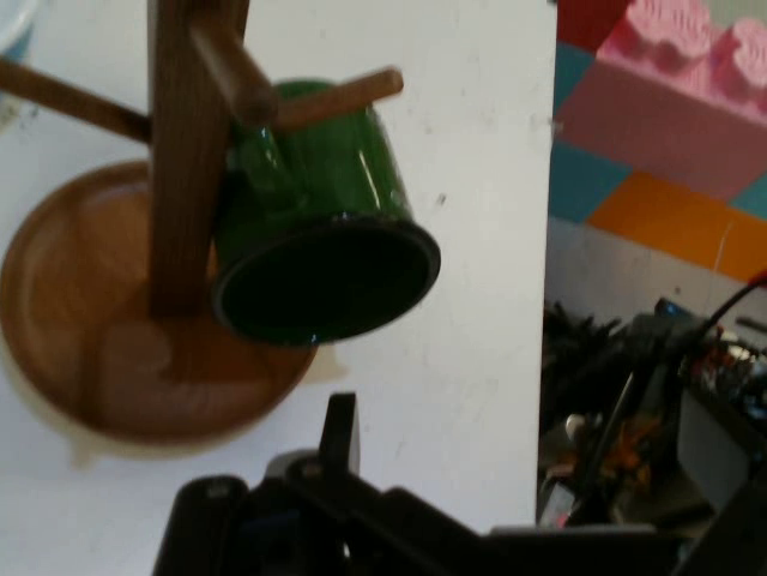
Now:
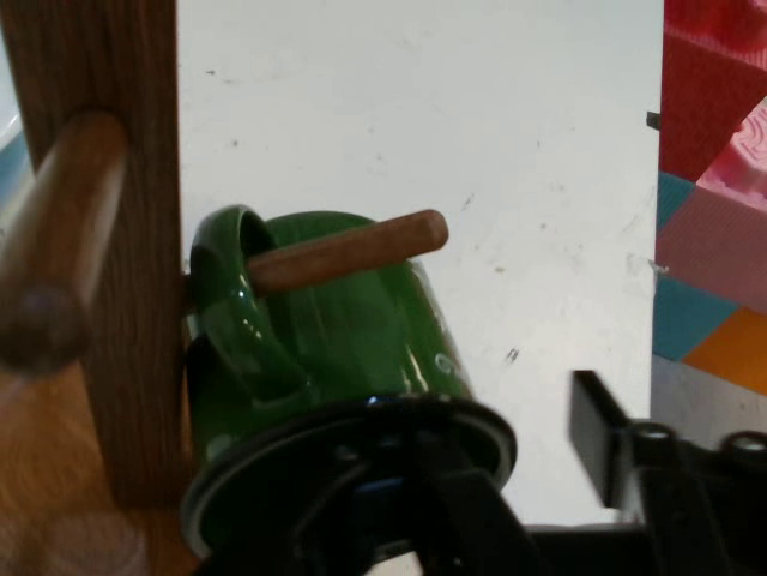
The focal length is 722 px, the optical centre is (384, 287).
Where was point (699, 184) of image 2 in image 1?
[598, 55]
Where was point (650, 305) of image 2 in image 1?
[548, 155]
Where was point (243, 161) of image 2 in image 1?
hidden
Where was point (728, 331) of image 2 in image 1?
[623, 192]
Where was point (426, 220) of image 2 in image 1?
[388, 72]
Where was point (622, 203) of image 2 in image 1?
[526, 71]
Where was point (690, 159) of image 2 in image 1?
[591, 31]
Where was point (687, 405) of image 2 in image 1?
[588, 260]
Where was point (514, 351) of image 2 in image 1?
[442, 196]
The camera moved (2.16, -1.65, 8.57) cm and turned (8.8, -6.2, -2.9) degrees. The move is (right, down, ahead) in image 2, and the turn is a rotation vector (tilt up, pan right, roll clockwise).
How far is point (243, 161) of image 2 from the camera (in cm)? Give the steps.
In image 1: hidden, so can't triangulate
Depth ≈ 38.6 cm
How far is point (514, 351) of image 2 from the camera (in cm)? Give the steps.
In image 1: (442, 196)
Lens distortion: small
Corrected for the turn = (442, 196) rotated by (-8.8, 6.2, 2.9) degrees = (523, 312)
Parallax in y = 312 − 351 = -39 px
Pixels from centre = 312 − 287 = 25 px
Depth = (focal length × move down − pixels from centre × move ahead) / parallax = (722 × (-1.65) − 25 × 8.57) / (-39) = (-1191.3 − 214.25) / (-39) = -1405.55 / (-39) = 36.0 cm
